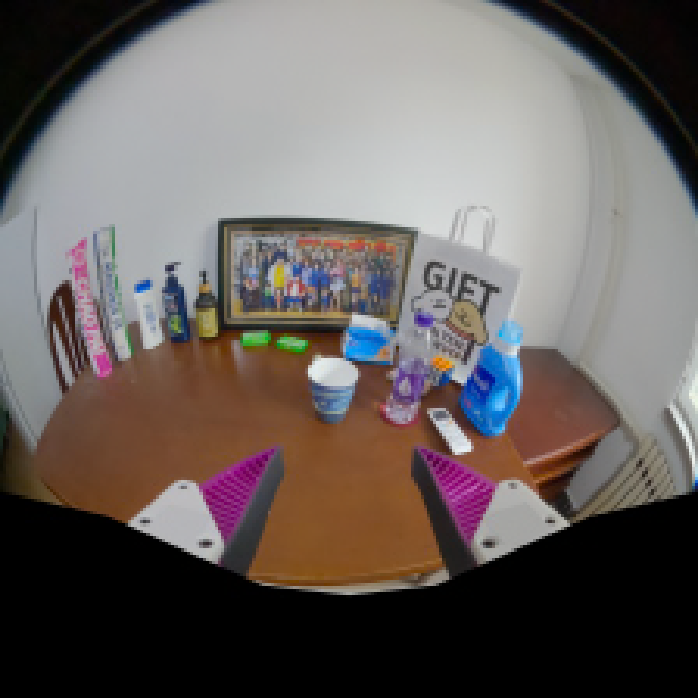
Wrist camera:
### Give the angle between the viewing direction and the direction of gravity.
59 deg

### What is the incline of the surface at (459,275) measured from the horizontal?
90 deg

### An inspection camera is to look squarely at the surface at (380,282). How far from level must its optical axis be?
11 deg

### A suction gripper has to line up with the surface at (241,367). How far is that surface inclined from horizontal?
0 deg

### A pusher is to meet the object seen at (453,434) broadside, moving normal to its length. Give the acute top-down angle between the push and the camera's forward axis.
81 deg

